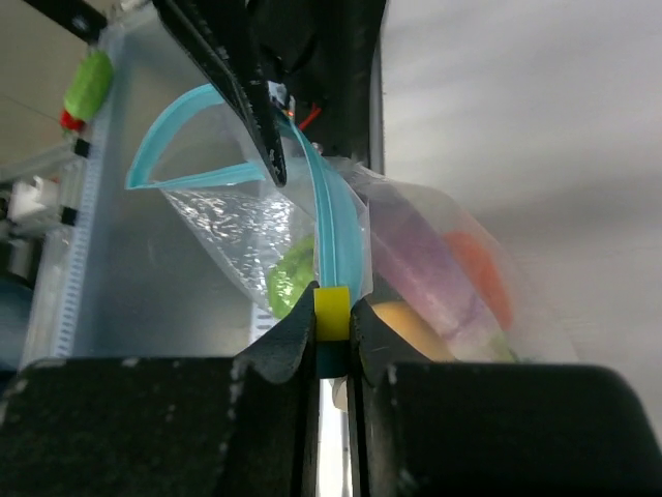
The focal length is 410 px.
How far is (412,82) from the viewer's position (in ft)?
1.360

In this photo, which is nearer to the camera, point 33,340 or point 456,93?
point 456,93

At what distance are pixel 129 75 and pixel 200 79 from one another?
18.9 centimetres

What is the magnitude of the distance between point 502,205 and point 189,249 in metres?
0.369

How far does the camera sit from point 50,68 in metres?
1.305

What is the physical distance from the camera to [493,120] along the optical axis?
0.364m

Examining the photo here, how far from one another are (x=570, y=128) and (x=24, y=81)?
158.6 centimetres

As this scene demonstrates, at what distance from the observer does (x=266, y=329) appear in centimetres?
42.6

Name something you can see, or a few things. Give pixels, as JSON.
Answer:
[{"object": "zipper", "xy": [336, 243]}]

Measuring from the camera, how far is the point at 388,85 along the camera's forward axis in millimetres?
428

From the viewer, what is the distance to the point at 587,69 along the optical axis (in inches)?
13.23

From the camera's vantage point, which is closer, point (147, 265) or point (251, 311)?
point (251, 311)

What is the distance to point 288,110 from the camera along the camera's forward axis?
0.477m

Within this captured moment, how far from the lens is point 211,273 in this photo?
0.484 metres

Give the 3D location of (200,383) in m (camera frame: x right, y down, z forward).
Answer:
(-0.015, 0.014, 0.043)

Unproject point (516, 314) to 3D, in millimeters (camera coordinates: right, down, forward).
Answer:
(141, 49, 314)

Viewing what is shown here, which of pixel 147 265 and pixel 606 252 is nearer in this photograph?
pixel 606 252

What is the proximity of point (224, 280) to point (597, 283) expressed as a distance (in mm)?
368
